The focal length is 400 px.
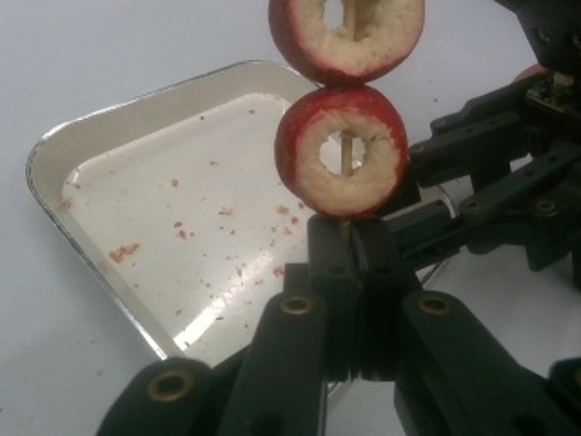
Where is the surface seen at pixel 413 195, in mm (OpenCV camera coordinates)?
(58, -11, 185)

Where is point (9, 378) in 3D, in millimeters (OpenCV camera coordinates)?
(-90, 52, 129)

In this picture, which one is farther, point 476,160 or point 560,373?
point 476,160

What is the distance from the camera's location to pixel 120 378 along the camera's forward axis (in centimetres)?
13.6

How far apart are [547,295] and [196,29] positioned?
0.864 feet

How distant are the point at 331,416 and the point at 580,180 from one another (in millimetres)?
118

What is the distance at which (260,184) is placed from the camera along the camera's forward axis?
0.194 metres

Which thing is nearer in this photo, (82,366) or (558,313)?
(82,366)

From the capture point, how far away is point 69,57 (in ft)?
0.720

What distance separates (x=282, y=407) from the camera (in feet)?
0.161

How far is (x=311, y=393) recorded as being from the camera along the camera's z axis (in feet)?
0.167

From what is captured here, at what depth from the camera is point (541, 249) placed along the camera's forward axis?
0.133 m

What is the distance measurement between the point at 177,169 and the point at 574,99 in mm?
170

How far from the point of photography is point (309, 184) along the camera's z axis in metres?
0.087

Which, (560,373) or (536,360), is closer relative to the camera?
(560,373)

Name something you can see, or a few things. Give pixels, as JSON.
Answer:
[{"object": "thin wooden skewer", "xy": [345, 153]}]

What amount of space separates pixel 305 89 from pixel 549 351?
0.184 meters

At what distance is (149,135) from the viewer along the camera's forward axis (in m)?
0.196
